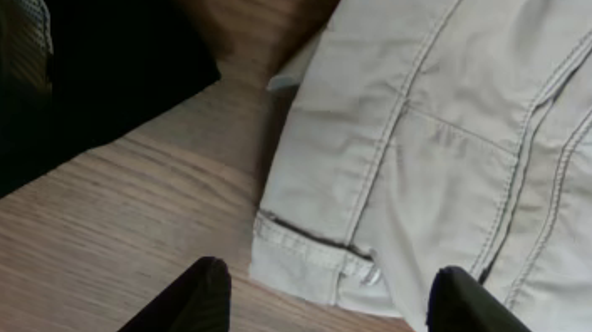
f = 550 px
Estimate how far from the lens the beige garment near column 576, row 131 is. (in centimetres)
About 21.4 cm
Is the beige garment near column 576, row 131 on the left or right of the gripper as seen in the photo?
Right
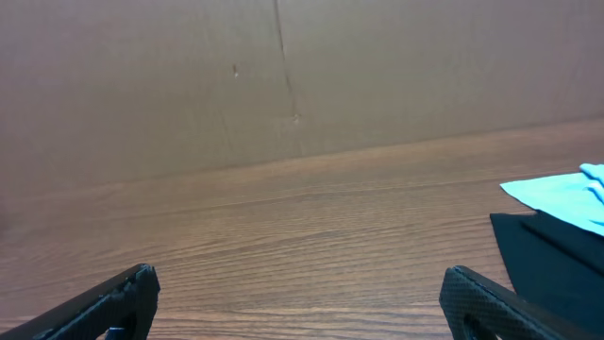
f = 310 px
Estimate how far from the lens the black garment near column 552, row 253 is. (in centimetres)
About 30.0 cm
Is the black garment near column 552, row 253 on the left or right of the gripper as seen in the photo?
Right
